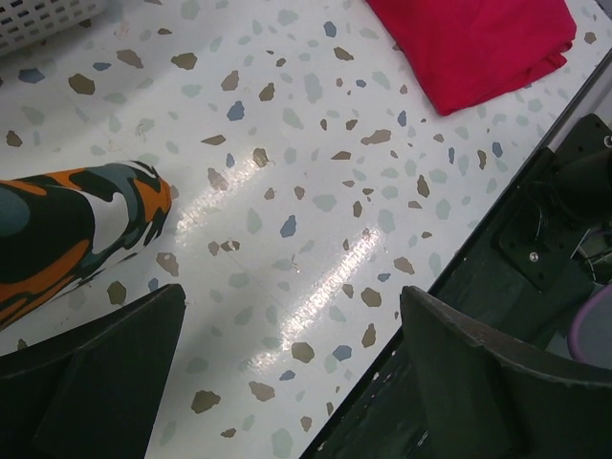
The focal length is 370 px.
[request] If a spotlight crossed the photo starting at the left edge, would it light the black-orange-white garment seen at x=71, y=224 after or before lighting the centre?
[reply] before
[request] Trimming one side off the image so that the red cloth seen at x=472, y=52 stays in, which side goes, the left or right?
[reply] left
